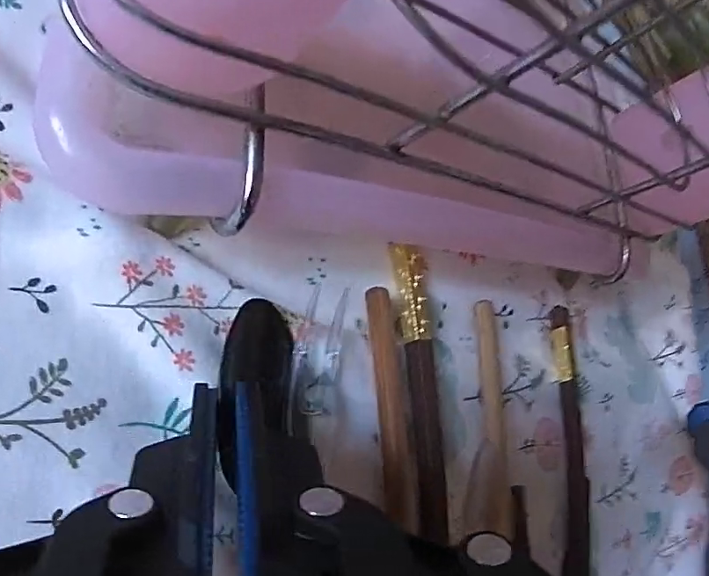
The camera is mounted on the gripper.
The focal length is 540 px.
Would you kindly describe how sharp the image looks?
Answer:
Somewhat soft and slightly blurry.
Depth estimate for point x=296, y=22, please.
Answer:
approximately 4 inches
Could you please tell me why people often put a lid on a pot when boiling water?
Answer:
A lid traps heat, so the water boils faster and uses less energy.
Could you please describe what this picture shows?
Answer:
A dark gripper reaches over a floral cloth towards a row of slim utensils, with a metal wire rack and pink containers above them.
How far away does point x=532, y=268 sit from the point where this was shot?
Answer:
approximately 9 inches
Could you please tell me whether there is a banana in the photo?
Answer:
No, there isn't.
